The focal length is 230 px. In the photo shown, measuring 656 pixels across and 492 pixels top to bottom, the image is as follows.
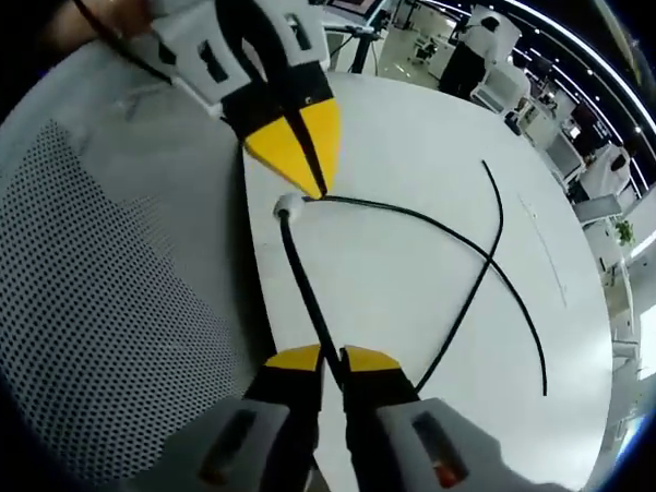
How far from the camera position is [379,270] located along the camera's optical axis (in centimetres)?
24.6

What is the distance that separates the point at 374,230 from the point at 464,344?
179 millimetres

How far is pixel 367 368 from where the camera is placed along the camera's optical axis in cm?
8.7

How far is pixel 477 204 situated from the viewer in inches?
13.42

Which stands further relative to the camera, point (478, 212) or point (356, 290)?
point (478, 212)

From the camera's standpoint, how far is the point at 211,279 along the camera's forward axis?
20.5 cm

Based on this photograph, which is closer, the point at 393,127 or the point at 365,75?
the point at 393,127

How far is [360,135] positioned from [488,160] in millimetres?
347

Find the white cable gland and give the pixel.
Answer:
(287, 207)

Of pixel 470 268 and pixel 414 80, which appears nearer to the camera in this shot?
pixel 470 268

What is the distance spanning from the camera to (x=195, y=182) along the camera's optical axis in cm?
25.0

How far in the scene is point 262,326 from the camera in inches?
8.08

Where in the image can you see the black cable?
(305, 282)

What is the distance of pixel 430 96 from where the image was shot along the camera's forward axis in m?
0.54

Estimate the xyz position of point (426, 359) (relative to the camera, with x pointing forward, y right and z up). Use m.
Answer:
(0.208, 0.103, -0.121)

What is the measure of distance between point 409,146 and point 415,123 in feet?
0.34

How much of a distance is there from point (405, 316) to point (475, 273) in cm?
13.5

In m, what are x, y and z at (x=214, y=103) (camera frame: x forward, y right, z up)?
(0.075, -0.048, 0.060)

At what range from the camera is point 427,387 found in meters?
0.19
